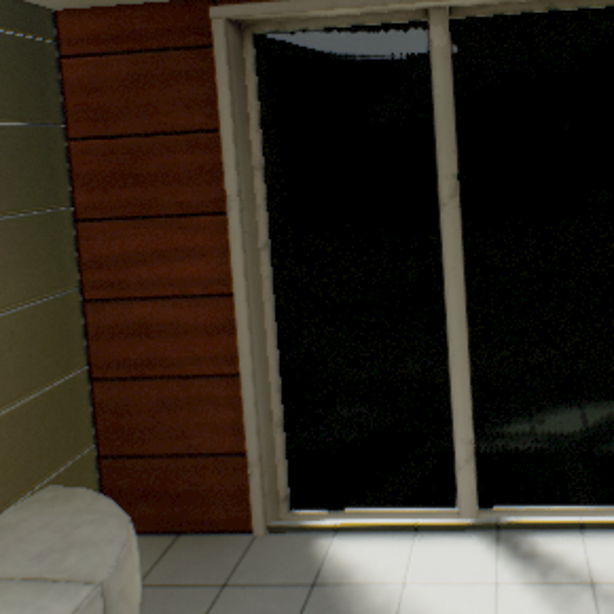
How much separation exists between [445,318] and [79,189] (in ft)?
7.86

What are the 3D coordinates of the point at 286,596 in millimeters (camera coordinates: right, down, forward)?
(-42, 1488, 4045)

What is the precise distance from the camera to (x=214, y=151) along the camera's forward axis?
4.19 meters

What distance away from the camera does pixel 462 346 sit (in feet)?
13.6

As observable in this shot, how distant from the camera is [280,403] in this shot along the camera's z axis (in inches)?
183

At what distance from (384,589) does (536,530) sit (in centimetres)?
99

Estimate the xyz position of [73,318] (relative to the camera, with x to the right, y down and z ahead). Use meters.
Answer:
(-1.35, 0.01, 4.58)

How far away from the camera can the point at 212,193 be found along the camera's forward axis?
14.0 feet

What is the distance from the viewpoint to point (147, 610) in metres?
4.16

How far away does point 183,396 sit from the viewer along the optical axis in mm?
4633

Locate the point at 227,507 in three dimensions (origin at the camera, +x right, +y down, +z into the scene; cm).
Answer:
(-42, 119, 472)

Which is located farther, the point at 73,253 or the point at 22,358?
the point at 73,253

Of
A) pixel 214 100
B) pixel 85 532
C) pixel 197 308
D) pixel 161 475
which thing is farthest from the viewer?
pixel 161 475

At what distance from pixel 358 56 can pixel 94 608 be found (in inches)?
119

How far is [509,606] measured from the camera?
11.8 feet

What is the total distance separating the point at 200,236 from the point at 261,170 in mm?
540

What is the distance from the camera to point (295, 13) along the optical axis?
3.86m

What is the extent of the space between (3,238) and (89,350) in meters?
1.00

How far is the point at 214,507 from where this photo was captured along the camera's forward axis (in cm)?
475

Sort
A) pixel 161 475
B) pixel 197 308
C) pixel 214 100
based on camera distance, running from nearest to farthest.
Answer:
pixel 214 100
pixel 197 308
pixel 161 475

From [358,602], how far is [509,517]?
3.43 ft

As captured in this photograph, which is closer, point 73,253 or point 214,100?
point 214,100

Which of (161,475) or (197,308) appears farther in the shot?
(161,475)
